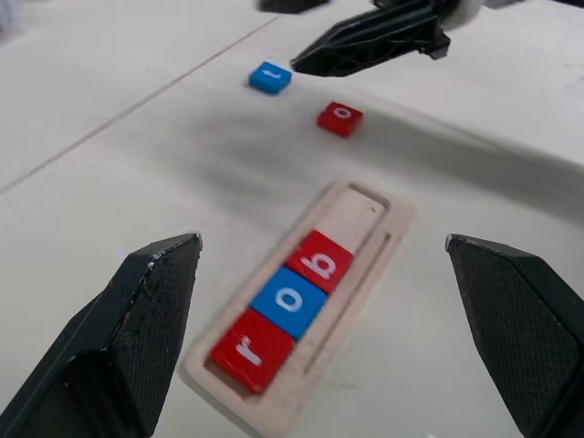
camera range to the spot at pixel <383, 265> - 21.6 cm.
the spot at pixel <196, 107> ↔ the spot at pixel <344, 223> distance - 15.2 cm.
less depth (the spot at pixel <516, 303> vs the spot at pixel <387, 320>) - The spot at pixel <516, 303>.
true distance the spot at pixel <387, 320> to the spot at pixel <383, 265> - 3.5 cm.
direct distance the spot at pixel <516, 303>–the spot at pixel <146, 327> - 7.2 cm.
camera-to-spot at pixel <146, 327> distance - 6.8 cm.
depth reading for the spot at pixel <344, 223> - 23.0 cm.
